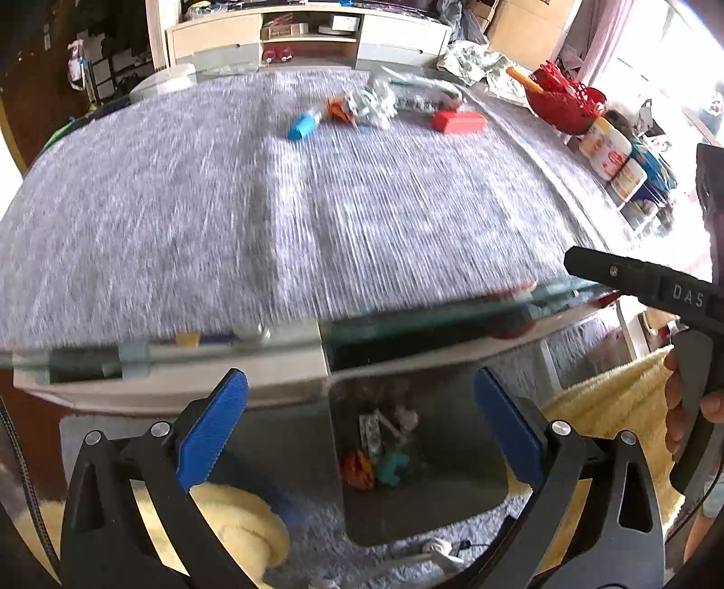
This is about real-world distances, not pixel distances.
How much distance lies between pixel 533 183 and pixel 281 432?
0.536 m

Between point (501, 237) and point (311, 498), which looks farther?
point (311, 498)

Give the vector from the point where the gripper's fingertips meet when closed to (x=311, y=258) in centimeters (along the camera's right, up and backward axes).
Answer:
(-3.0, 5.4, -2.9)

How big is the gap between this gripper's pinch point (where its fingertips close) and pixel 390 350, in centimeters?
20.0

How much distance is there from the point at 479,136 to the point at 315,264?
10.92 inches

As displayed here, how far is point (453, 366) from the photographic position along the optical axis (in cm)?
30.7

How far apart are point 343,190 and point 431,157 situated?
10.4cm

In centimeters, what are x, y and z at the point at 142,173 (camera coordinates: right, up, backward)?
(-20.0, 10.7, -17.7)

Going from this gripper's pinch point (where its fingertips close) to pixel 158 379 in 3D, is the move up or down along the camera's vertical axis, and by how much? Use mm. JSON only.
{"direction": "down", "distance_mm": 66}

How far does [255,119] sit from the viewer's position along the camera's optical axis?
229 mm

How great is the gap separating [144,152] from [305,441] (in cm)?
49.2

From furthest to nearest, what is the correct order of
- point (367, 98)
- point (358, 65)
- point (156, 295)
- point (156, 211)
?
point (358, 65) > point (367, 98) > point (156, 211) > point (156, 295)

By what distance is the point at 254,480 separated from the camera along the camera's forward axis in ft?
1.254

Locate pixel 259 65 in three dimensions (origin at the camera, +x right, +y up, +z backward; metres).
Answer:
(-0.542, 1.180, -1.025)

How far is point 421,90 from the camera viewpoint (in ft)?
0.776

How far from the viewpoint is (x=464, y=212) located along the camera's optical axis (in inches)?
7.93

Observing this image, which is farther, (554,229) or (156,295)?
(554,229)

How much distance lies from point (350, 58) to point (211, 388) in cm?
167.5

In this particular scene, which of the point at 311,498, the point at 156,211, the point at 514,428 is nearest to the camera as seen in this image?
the point at 514,428

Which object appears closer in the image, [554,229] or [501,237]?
[501,237]

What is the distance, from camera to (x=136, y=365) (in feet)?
0.753

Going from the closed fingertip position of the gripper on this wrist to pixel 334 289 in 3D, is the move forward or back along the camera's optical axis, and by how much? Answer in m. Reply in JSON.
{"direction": "forward", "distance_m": 0.020}

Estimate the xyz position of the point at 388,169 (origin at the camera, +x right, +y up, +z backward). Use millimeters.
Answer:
(21, 100, -212)

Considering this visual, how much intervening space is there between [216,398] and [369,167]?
0.195m

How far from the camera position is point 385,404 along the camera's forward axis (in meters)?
0.455

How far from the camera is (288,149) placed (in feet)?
0.678

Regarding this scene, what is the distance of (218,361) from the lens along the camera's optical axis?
270mm
